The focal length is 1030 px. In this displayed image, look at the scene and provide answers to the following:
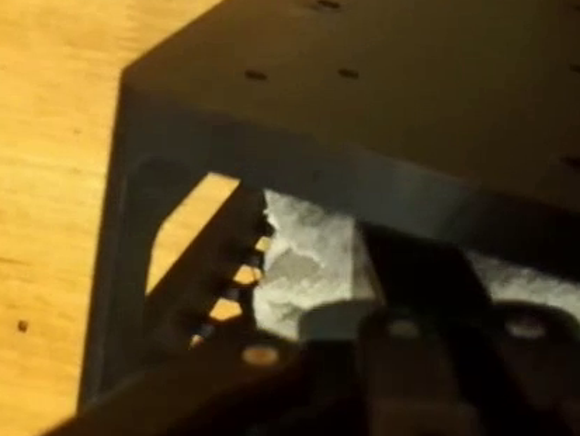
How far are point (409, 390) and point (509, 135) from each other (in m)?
0.061

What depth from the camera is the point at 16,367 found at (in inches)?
14.03

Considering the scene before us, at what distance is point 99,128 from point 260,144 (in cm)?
16.9

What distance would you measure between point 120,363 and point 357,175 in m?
0.064

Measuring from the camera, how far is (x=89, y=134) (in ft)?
1.021

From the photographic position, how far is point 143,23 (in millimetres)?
292

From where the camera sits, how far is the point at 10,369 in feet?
1.172

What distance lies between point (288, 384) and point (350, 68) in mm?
72

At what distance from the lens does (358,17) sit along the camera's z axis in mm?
204

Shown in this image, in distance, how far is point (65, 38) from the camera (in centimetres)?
30.0

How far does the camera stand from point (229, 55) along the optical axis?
171 mm

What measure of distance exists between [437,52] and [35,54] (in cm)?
15.4

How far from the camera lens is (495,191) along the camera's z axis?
0.144 meters

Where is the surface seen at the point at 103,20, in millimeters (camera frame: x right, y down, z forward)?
(-55, -58, 295)

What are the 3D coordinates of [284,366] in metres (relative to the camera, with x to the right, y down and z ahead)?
(-0.001, 0.017, 0.124)

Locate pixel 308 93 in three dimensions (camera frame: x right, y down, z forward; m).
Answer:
(0.003, -0.020, 0.163)

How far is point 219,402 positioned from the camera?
113mm
